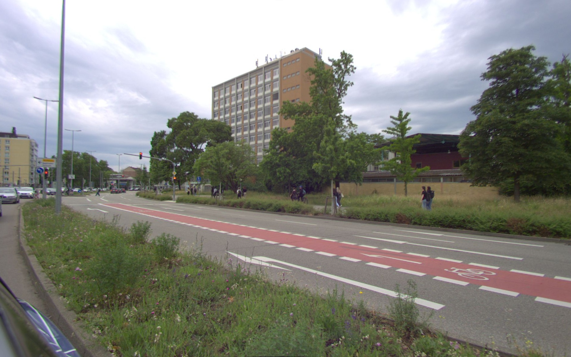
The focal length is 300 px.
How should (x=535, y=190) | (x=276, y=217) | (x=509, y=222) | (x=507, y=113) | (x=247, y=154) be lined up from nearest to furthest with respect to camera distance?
(x=509, y=222) → (x=276, y=217) → (x=507, y=113) → (x=535, y=190) → (x=247, y=154)

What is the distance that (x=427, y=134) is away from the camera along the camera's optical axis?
4793cm

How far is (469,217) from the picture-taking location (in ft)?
40.2

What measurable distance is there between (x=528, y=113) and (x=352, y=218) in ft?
45.0

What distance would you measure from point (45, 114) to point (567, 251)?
48.9 m

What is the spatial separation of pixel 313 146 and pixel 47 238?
23651 mm

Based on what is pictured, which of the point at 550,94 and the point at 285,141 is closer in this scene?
the point at 550,94

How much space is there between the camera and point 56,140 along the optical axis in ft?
43.5

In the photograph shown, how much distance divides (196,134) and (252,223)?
60.6 metres

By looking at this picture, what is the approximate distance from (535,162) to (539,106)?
13.1 feet

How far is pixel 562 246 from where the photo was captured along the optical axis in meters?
9.06

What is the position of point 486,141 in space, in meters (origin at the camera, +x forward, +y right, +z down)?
(21.66, 15.01, -2.57)

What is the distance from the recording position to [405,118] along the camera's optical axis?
25555 mm

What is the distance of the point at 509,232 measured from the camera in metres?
11.2

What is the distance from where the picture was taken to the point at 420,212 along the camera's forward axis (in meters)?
13.8

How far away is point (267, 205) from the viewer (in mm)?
22104

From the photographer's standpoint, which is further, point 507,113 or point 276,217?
point 507,113

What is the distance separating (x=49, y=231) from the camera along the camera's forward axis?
824 centimetres

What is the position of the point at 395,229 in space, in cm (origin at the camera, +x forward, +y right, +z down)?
(1280, 496, 219)

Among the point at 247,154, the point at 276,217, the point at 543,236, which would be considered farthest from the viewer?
the point at 247,154

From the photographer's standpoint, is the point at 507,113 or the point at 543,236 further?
the point at 507,113

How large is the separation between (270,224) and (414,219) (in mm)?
6738

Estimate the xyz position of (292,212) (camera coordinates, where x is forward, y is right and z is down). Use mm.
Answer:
(20149, 758, 2292)
